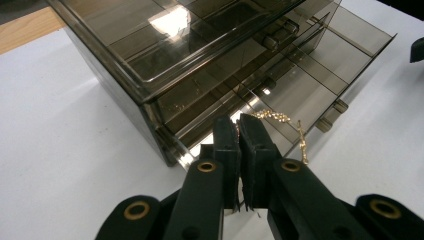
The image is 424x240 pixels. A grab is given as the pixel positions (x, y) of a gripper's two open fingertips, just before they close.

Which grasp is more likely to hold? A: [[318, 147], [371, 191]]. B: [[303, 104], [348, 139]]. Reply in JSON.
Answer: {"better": "B", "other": "finger_hits_object"}

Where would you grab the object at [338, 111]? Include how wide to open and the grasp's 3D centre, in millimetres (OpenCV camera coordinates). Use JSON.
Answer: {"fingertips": [[305, 112], [339, 138]], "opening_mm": 35, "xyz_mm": [96, 4, 188]}

